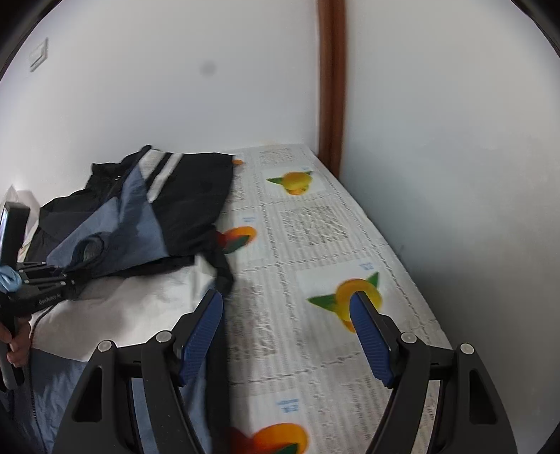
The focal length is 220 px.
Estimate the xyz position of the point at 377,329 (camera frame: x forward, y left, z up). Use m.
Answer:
(0.073, -0.038, -0.040)

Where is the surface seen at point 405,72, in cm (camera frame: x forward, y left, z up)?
(21.4, -17.4, 22.2)

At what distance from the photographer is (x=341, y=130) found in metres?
0.487

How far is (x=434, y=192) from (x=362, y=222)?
0.374 feet

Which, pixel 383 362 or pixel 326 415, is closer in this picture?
pixel 383 362

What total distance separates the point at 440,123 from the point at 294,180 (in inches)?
10.60

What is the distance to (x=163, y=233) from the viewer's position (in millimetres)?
260

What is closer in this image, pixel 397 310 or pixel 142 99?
pixel 397 310

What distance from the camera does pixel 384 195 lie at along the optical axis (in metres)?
0.358

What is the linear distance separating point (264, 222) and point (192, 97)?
14.90 inches

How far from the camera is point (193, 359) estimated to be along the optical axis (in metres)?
0.065

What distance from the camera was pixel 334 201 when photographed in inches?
13.55

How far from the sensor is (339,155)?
1.740 ft

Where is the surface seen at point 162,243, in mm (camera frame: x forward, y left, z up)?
(245, 147, -19)

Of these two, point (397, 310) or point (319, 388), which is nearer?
point (319, 388)

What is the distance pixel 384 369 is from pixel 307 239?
22.2 centimetres

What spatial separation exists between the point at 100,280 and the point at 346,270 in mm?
319

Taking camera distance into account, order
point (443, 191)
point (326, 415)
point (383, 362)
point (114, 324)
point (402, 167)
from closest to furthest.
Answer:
point (383, 362), point (326, 415), point (114, 324), point (443, 191), point (402, 167)

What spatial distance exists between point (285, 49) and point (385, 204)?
42.4 centimetres

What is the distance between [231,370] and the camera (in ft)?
0.511

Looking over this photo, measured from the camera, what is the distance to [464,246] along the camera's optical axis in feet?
0.590

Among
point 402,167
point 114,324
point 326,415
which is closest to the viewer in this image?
point 326,415

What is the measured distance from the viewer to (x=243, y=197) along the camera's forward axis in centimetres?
36.0
